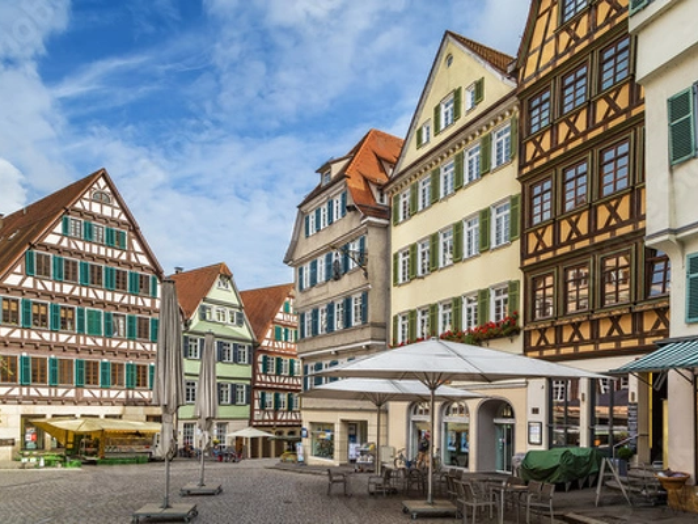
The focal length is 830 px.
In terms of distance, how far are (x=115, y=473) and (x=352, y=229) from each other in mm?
12273

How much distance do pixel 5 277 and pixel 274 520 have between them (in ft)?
86.2

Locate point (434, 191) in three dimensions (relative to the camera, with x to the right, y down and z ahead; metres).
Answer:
(2.79, -2.29, 27.25)

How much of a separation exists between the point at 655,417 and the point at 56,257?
29.0 meters

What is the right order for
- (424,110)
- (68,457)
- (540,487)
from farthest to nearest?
(68,457) → (424,110) → (540,487)

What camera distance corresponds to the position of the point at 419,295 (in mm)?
27909

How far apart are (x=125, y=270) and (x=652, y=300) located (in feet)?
99.3

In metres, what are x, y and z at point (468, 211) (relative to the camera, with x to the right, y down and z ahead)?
(3.56, -1.51, 24.86)

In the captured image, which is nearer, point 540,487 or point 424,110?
point 540,487

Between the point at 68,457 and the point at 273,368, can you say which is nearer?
the point at 68,457

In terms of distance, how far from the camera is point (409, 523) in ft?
43.0

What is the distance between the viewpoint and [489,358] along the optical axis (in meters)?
13.7

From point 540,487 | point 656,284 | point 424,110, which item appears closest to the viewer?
point 540,487

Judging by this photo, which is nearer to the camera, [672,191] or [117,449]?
[672,191]

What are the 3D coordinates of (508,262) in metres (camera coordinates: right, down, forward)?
(4.28, 0.02, 22.30)

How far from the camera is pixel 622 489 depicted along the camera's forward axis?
45.1 feet

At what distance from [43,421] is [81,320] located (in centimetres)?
559

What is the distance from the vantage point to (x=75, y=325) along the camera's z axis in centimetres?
3901

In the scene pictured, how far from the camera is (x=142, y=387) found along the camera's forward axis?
1653 inches

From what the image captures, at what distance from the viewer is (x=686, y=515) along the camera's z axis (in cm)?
1282

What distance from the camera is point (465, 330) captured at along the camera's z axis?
24294 mm

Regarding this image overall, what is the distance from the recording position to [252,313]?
56850mm

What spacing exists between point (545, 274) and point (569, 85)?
4.57 m
